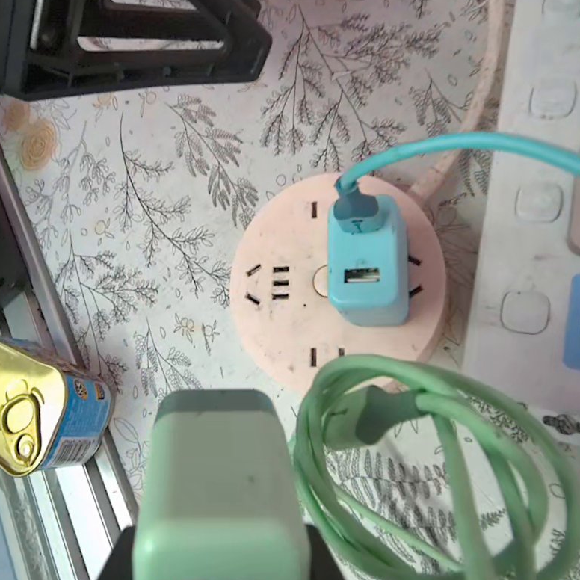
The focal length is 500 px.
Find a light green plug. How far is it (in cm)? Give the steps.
Position in the image: (223, 543)
Endpoints: (132, 560), (309, 560)
Size in the image = 309 - 132 = 177 px
Real size ~ 2.5 cm
Depth = focal length * real size / size in the image = 500 * 2.5 / 177 = 7.1 cm
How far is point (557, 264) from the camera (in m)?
0.193
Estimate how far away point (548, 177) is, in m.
0.202
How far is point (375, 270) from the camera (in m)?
0.184
